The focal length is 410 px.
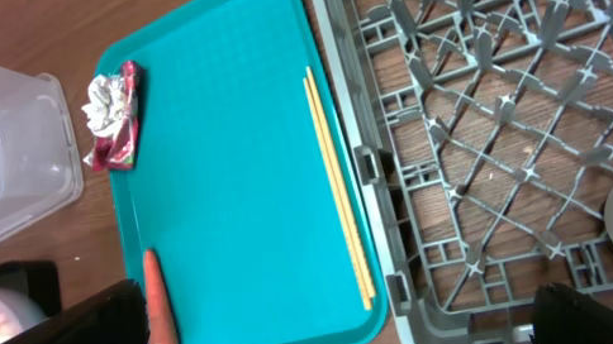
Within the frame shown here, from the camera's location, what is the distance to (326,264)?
0.416 meters

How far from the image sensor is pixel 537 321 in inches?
3.62

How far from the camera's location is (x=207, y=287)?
1.560ft

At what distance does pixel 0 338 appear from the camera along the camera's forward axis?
1.676 feet

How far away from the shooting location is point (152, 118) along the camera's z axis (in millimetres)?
519

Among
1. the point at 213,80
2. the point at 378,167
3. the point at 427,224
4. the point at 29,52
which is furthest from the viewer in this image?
the point at 29,52

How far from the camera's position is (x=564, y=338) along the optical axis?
8.0 centimetres

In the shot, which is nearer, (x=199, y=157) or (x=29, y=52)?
(x=199, y=157)

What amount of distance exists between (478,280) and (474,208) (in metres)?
0.062

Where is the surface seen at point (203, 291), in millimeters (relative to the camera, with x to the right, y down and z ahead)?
(-114, 134, 477)

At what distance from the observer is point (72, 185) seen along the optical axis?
561mm

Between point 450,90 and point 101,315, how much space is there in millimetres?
332

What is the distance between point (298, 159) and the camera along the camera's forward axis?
1.422 ft

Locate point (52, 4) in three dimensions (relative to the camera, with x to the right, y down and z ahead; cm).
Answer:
(-36.9, -24.5, 61.5)

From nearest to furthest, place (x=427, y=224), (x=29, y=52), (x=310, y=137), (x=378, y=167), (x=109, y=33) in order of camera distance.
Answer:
(x=378, y=167) → (x=427, y=224) → (x=310, y=137) → (x=109, y=33) → (x=29, y=52)

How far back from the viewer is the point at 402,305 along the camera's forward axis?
292mm

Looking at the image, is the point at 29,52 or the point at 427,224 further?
the point at 29,52

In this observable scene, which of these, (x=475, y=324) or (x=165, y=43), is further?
(x=165, y=43)

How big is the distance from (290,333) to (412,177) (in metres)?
0.203

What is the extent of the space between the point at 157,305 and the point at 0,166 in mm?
229

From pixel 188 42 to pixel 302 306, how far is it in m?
0.334

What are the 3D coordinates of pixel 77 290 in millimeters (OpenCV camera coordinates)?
(-295, 153, 563)

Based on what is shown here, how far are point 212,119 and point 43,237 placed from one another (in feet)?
1.031
